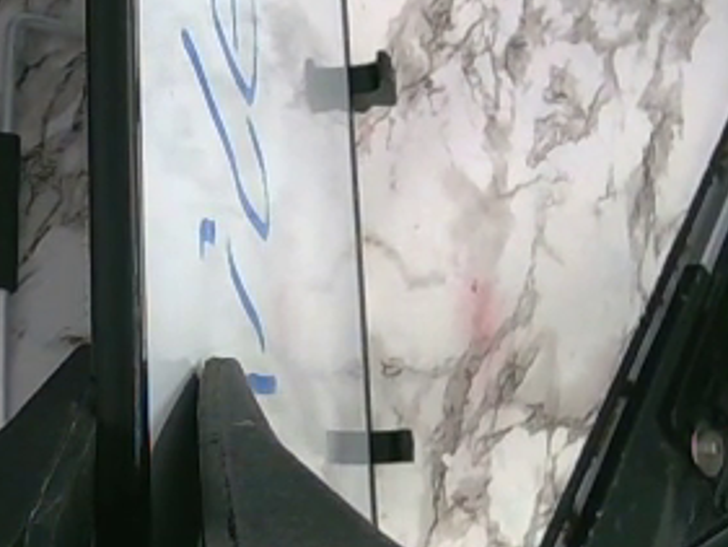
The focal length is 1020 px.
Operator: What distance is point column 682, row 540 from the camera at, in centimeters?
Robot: 57.7 centimeters from the camera.
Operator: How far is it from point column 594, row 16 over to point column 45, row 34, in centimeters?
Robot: approx 35.2 centimeters
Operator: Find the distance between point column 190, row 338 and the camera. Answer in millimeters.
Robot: The depth is 139 millimeters.
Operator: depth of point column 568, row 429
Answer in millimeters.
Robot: 527 millimeters, roughly.
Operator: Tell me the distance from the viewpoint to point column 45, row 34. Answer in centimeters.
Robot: It's 34.6 centimeters away.
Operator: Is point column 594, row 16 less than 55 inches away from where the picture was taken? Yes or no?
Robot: yes
